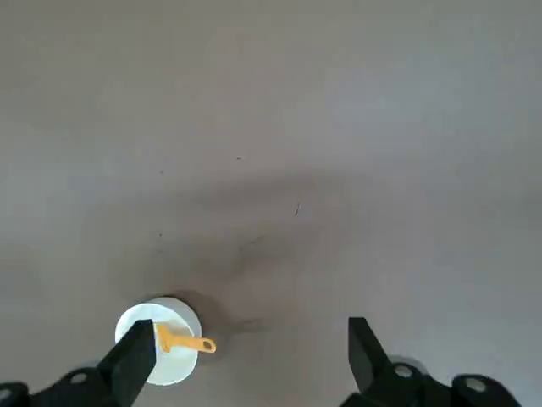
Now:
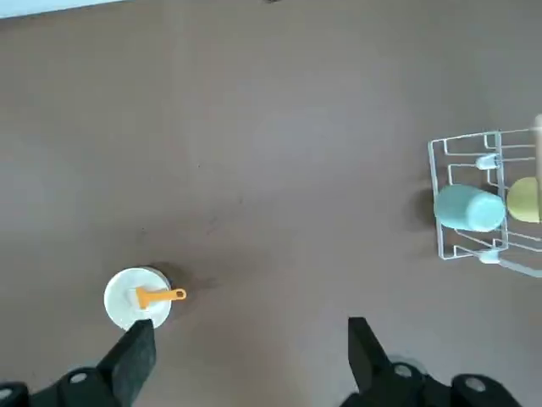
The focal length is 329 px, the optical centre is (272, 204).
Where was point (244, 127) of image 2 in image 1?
[300, 103]
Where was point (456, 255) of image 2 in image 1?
out of view
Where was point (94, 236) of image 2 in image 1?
[106, 254]
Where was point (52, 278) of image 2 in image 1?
[64, 302]
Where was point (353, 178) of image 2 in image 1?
[478, 181]
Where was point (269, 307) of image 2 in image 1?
[334, 364]
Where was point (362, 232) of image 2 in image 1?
[487, 268]
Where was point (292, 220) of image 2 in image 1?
[372, 245]
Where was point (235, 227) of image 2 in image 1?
[286, 251]
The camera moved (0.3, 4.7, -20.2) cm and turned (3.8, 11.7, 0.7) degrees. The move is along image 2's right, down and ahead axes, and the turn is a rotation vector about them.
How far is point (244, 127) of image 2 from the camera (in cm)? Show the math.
In image 1: (300, 103)
Lens distortion: small
Corrected for the turn = (300, 103) rotated by (-3.8, -11.7, -0.7) degrees = (232, 126)
Shift in x = 232 - 244 = -12 px
Pixels from centre = 232 - 272 = -40 px
Depth = (focal length * move right - pixels from centre * move ahead) / shift = (329 * 0.3 - (-40) * (-20.2)) / (-12) = (98.7 - 808) / (-12) = -709.3 / (-12) = 59.1 cm
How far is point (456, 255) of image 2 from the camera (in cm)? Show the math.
In image 1: out of view, so can't triangulate
Depth by eye ~ 63.5 cm
